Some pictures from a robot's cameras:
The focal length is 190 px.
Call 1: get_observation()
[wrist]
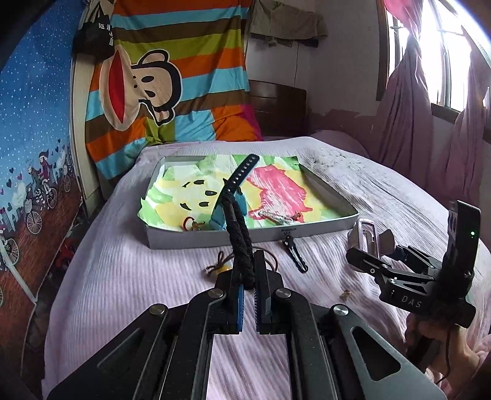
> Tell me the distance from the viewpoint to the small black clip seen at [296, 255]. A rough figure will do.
Approximately 0.24 m.
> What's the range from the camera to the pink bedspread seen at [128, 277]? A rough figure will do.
0.15 m.
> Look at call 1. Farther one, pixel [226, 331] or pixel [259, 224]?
Pixel [259, 224] is farther.
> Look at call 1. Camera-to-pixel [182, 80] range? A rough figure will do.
The depth is 1.15 m.
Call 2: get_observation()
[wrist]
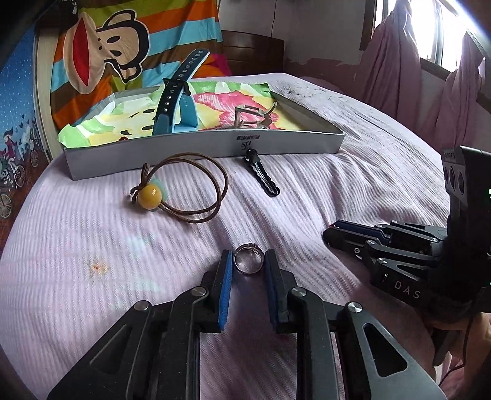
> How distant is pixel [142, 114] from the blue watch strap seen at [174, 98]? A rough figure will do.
I'd say 0.17 m.
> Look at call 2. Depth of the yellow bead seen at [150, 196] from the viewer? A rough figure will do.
I'd estimate 0.12 m.
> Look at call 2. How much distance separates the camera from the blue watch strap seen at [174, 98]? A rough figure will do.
Looks like 0.13 m.
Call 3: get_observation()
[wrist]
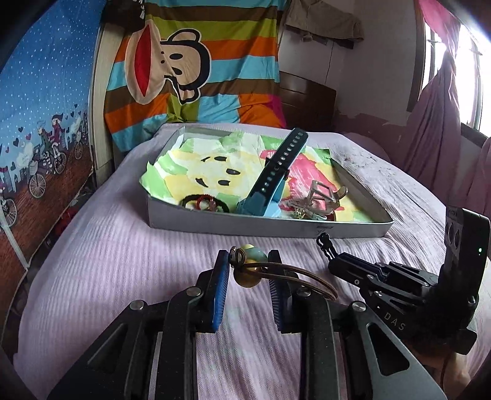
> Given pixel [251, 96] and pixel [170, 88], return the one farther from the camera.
My answer is pixel [251, 96].
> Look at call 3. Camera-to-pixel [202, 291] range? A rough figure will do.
I'd estimate 0.08 m.
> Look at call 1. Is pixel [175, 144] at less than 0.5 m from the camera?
no
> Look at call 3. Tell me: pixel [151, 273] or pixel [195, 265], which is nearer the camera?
The closer one is pixel [151, 273].
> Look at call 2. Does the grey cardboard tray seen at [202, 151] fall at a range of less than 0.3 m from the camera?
yes
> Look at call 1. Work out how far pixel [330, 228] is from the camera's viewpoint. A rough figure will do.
Roughly 0.28 m from the viewpoint.
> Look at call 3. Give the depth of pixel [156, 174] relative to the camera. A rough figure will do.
0.18 m from the camera.
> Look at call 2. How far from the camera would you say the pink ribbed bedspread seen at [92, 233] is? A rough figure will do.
That's 0.09 m.
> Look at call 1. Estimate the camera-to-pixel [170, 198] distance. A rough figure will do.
I'd say 0.30 m.
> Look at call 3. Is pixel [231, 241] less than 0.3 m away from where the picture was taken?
yes
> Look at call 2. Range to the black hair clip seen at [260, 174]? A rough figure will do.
Depth: 0.18 m.
